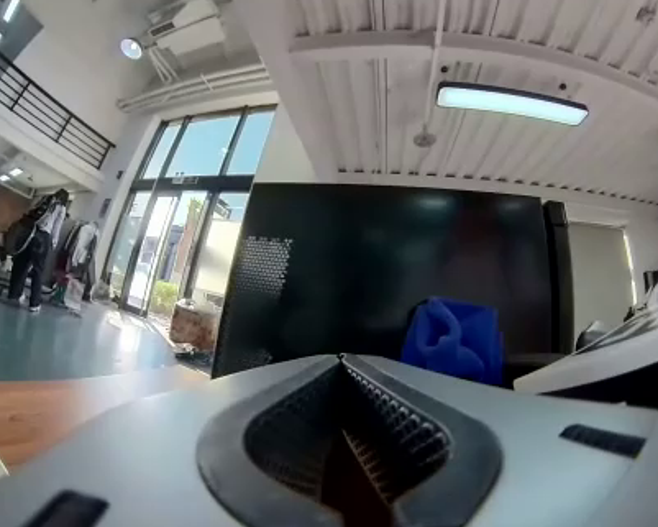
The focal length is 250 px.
Prompt: between the tv screen at pixel (391, 273) and the blue cloth at pixel (455, 335) which is further from camera
Response: the tv screen

Prompt: Pixel (133, 61) — depth (cm)? A rough figure will do. Write numbers in words.
Response: three hundred ninety-one centimetres

Prompt: Give the 3D distance separating pixel (112, 289) and the tv screen at pixel (391, 273). I need it in cm. A rough figure will do. Write numbers in words.
Response: six hundred eleven centimetres

Prompt: Pixel (132, 79) is less than 820 centimetres from camera, true? True or false?
Response: true

Prompt: How far do you reckon the blue cloth at pixel (455, 335) is from pixel (132, 79) (cm)? A rough figure will do. Write numbers in words.
Response: seven hundred eighty-two centimetres

Prompt: Pixel (112, 289) closer than pixel (327, 340)? True or false?
Response: false

Prompt: What's nearer the camera in this picture, pixel (317, 117) or pixel (555, 232)?
Response: pixel (555, 232)

